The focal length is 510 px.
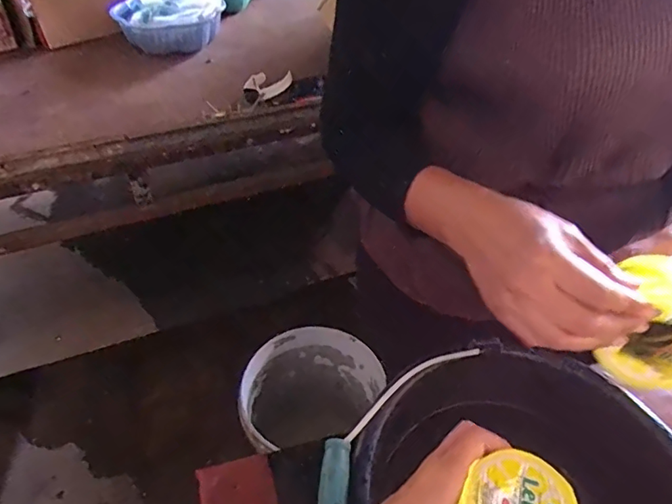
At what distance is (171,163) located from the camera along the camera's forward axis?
996 millimetres

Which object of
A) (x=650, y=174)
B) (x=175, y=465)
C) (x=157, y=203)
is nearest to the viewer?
(x=650, y=174)

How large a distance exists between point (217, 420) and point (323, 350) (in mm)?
409

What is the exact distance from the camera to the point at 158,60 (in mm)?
1292

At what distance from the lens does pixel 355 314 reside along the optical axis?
1.484m

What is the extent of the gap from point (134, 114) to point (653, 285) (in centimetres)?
102.5

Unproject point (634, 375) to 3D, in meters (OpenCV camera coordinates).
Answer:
(0.216, 0.089, 0.374)

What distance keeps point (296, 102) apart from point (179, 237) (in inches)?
16.48

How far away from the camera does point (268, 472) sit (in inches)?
24.02

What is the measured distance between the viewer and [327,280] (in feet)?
4.686

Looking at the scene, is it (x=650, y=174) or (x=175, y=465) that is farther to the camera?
(x=175, y=465)

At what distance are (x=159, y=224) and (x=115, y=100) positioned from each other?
0.880 feet

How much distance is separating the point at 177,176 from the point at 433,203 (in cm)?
72.2

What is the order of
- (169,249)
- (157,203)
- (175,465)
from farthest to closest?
(175,465) > (169,249) > (157,203)

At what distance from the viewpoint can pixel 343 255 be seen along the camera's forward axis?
1.400 m

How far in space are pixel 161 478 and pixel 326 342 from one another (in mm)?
578

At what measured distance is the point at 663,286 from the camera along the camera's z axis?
363mm

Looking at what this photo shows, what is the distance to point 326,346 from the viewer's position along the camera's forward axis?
1.199m

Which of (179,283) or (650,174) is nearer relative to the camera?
(650,174)

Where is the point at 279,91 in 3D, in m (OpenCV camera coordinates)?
(-0.122, -0.342, 1.098)

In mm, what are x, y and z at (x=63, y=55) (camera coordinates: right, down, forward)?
(-648, -466, 1207)

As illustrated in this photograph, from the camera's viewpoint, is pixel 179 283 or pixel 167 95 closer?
pixel 167 95

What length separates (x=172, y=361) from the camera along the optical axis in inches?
55.12
